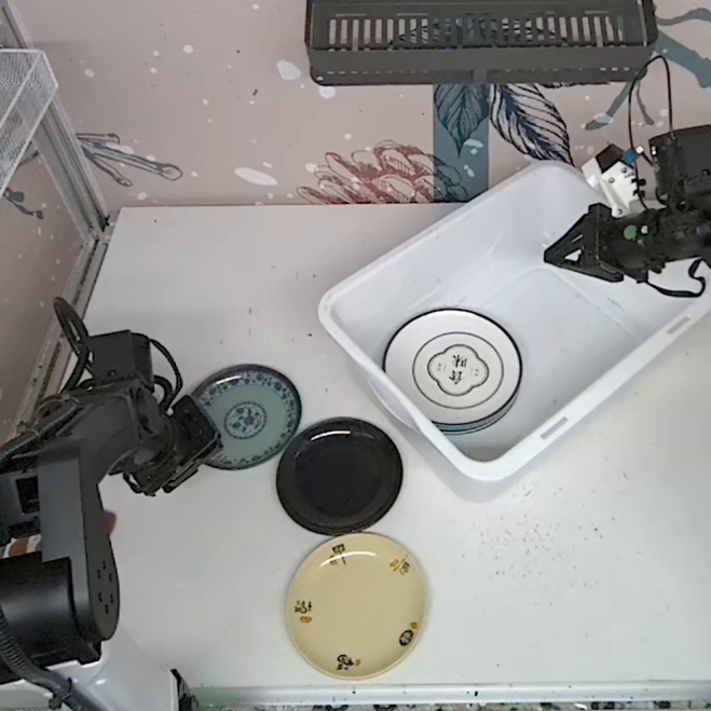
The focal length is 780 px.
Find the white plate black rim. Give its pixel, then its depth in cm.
(462, 368), 102.3 cm
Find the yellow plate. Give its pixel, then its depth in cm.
(356, 602), 85.1 cm
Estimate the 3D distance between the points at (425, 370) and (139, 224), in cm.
54.5
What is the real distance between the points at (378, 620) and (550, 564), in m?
0.202
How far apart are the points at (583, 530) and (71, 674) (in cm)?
57.0
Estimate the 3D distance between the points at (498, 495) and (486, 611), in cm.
13.3
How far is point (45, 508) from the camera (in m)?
0.486
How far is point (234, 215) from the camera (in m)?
1.230
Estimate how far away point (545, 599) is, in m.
0.857
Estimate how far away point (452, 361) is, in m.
1.026
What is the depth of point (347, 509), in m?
0.907
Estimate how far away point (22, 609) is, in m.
0.522
